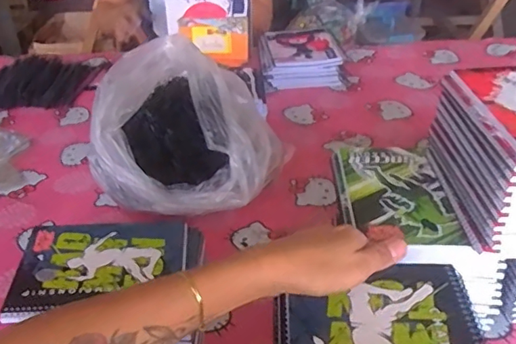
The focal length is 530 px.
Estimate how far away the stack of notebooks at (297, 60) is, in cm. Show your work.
Edge pixels: (260, 60), (343, 60)
Real span: about 18.3 cm
Span in the image = 343 - 260 = 83 px
Distance from the camera = focal length * real span / span in the image = 530 * 18.3 / 83 = 116.9 cm
